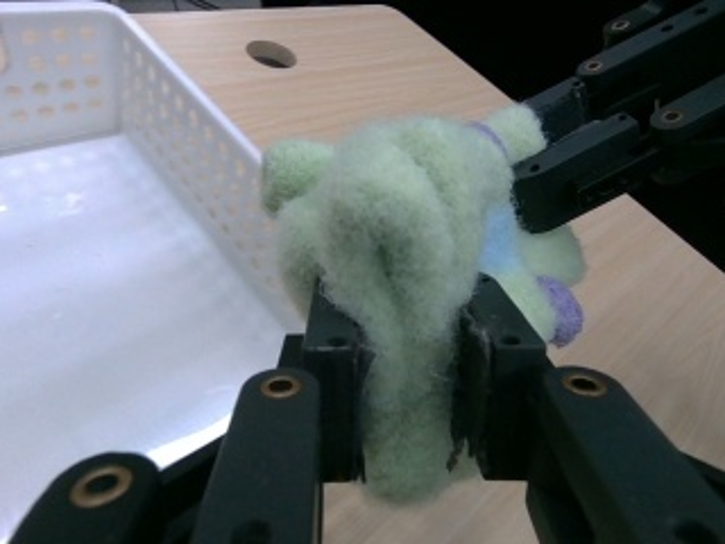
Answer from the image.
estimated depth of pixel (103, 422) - 226 millimeters
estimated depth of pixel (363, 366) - 85 millimeters
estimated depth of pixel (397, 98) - 504 millimeters
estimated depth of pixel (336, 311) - 86 millimeters
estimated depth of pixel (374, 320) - 84 millimeters
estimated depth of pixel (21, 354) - 233 millimeters
